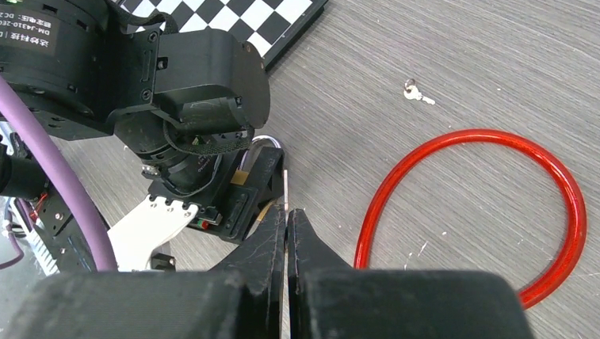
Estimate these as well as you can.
So is pixel (x=589, y=88) further from the camera than 79 centimeters, would you say?
=> Nope.
Please report how much more distance separates the camera from pixel (x=184, y=202) than from pixel (x=88, y=78). [cm] Roughly is fine.
=> Approx. 11 centimeters.
For pixel (x=8, y=73) and pixel (x=17, y=226), whose distance to the camera is larger?
=> Pixel (x=17, y=226).
If I'm looking through this camera, how far away is pixel (x=440, y=103) in cm? Roughly is fine.
=> Approx. 36 centimeters.
What's the depth of pixel (x=128, y=16) in this frame in cm? Roughly is fine.
=> Approx. 21 centimeters.
how far is it pixel (x=88, y=78) to pixel (x=8, y=73)
[cm] Roughly is fine.
=> Approx. 3 centimeters.
How distant is pixel (x=128, y=16) from pixel (x=184, y=202) in cm? Roughly is fine.
=> Approx. 15 centimeters.
